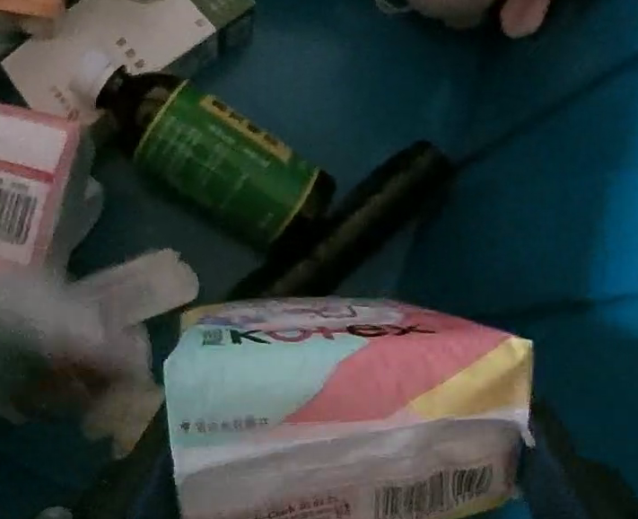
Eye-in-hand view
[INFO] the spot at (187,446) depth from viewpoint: 8.7 cm
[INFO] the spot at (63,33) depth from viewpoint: 26.8 cm
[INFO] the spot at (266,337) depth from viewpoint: 10.0 cm
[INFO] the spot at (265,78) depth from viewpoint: 31.5 cm
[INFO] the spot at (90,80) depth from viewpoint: 25.1 cm
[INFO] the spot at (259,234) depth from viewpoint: 27.7 cm
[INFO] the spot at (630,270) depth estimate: 14.2 cm
